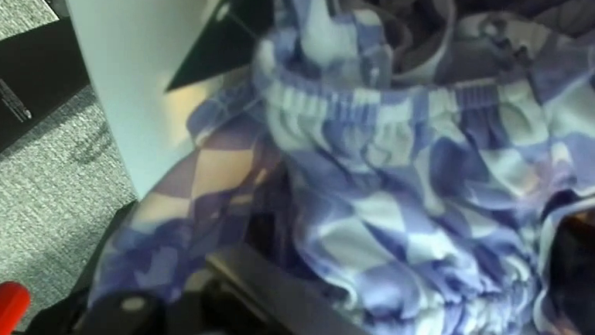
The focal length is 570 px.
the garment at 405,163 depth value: 117 mm
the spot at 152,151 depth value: 220 mm
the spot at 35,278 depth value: 1201 mm
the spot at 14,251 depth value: 1173 mm
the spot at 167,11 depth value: 196 mm
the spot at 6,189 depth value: 1128 mm
